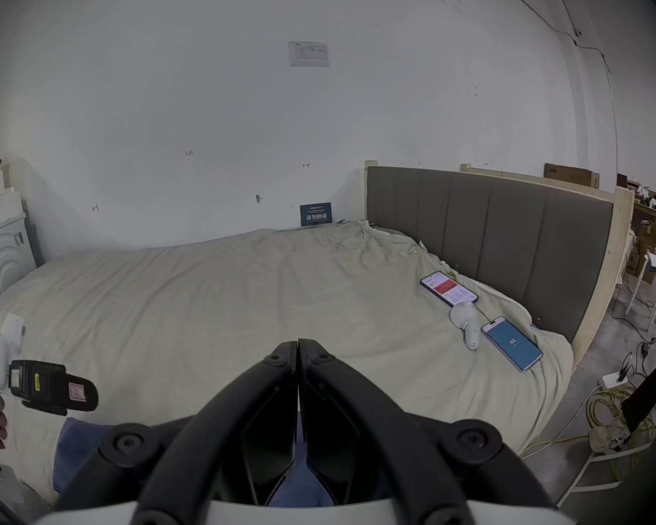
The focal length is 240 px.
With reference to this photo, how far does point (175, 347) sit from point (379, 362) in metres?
0.418

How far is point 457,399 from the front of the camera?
0.329 meters

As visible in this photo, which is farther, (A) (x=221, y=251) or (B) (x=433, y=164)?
(B) (x=433, y=164)

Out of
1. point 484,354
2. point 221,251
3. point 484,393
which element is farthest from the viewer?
point 221,251

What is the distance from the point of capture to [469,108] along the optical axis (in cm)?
135.8

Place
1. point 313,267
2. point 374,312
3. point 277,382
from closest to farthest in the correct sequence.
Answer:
1. point 277,382
2. point 374,312
3. point 313,267

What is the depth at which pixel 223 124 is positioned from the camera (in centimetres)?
99.7

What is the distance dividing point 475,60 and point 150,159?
7.769 ft

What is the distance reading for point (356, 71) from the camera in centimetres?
107.2

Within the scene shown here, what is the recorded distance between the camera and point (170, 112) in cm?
88.1

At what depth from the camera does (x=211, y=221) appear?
1.159 meters

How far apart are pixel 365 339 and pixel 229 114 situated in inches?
45.94

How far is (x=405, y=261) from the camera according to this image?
775 millimetres

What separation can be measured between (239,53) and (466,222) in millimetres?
1284

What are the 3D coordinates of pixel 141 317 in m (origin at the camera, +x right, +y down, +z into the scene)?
(-0.486, 0.160, 0.504)

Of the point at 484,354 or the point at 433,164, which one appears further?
the point at 433,164

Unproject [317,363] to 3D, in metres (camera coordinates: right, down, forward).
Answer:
(-0.003, 0.037, 0.084)

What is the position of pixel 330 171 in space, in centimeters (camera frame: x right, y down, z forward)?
(1.9, -49.0, 125.6)

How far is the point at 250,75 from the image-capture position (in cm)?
93.2

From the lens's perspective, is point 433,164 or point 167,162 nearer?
point 167,162

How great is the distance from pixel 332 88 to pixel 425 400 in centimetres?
137.5

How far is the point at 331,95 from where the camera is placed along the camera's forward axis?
1.093 metres

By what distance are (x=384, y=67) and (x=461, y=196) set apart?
1.066 m
